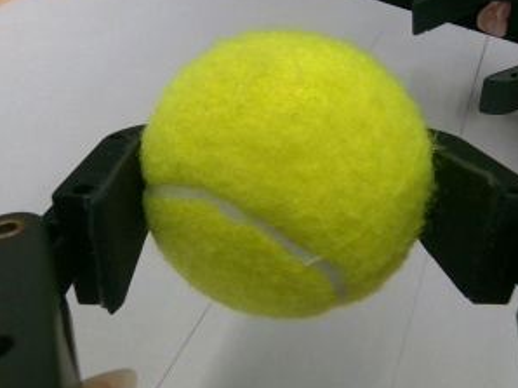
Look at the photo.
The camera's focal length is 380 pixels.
A gripper closing on the yellow-green tennis ball @ (287, 148) needs an opening of about 5.1 cm.
The range from the camera to the yellow-green tennis ball @ (287, 148) is 5.6 cm.
